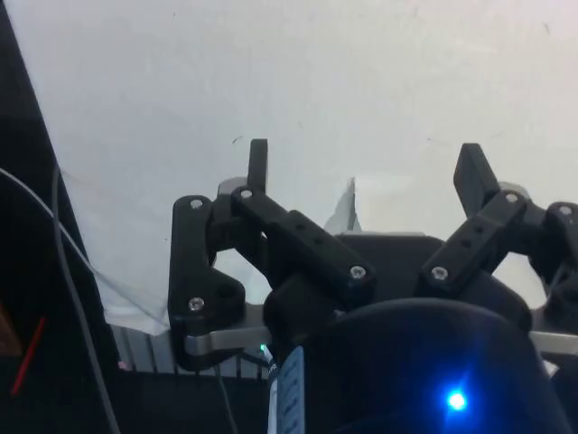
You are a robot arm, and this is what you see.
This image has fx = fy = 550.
the point at column 206, row 377 camera distance - 43.2 inches.
depth at the point at column 3, row 96 - 27.4 inches.
the point at column 426, row 226 or the point at column 12, row 278 farther away - The point at column 12, row 278.
farther one between the point at column 38, row 14 and the point at column 83, row 356 - The point at column 83, row 356.
